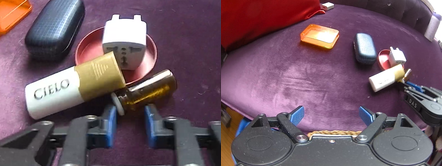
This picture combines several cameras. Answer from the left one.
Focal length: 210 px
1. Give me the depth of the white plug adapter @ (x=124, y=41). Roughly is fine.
approx. 6 in
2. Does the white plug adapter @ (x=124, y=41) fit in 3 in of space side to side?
yes
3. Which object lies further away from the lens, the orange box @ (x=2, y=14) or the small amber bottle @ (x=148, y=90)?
the orange box
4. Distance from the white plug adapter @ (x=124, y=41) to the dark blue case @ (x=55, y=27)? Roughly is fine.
approx. 3 in
